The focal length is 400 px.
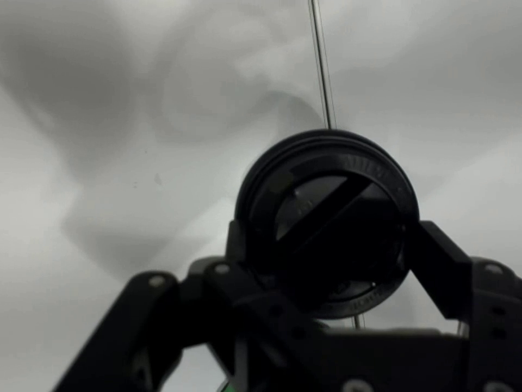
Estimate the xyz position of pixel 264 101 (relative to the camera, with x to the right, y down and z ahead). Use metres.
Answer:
(0.002, -0.059, 0.252)

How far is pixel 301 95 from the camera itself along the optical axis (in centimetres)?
25.5

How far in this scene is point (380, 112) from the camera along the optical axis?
266 mm

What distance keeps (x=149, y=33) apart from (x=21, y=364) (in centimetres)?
22.0

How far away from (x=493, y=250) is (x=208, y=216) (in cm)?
21.3

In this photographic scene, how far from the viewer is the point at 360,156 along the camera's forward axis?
153 mm

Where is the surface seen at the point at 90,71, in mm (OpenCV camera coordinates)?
(-99, -72, 231)

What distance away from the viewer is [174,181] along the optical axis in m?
0.250

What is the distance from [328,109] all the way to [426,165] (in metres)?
0.081

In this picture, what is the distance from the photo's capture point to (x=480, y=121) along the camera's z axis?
28.0 centimetres

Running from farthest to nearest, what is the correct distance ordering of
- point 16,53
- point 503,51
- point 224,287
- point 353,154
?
1. point 503,51
2. point 16,53
3. point 353,154
4. point 224,287

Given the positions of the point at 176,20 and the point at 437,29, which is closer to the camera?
the point at 176,20

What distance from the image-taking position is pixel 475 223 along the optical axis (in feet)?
0.959

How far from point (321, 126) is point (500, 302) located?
178 millimetres

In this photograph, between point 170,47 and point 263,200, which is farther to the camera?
point 170,47

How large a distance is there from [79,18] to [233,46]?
3.50 inches

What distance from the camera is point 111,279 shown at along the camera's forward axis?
0.829ft

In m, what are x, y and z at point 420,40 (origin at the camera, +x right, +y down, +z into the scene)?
(0.104, -0.102, 0.263)

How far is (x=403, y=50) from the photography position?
10.31 inches

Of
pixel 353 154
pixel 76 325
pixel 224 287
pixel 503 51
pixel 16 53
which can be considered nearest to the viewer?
pixel 224 287

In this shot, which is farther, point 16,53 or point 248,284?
point 16,53

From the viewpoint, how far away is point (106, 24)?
0.229 metres

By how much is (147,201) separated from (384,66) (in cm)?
17.5
